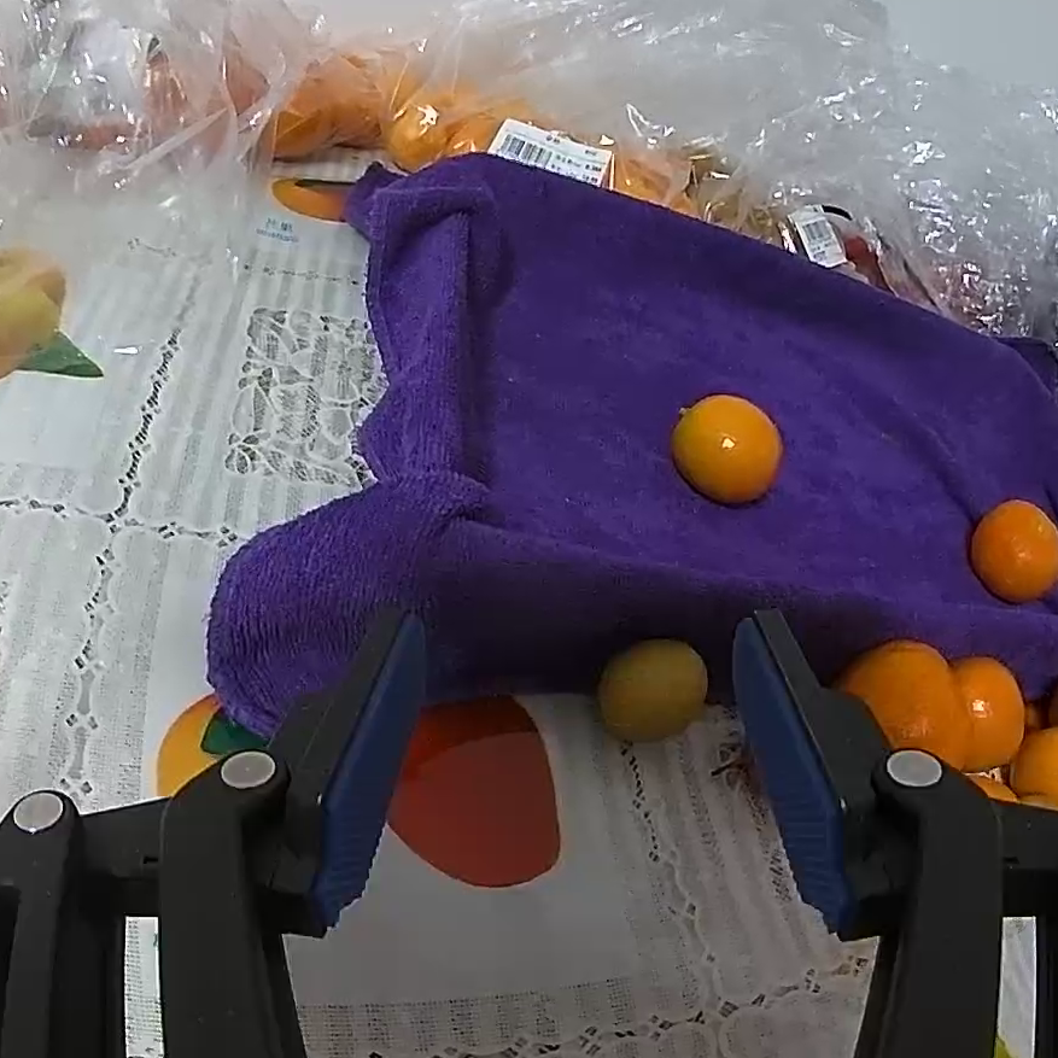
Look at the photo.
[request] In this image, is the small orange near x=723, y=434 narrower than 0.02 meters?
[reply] no
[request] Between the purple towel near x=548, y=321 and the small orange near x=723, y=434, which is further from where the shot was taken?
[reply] the purple towel
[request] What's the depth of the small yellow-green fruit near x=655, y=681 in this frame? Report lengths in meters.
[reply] ~0.154 meters
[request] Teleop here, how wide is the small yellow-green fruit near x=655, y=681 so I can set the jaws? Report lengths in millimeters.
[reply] ~24 millimeters
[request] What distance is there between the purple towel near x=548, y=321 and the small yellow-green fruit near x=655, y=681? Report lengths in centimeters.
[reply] ~15.8 centimeters
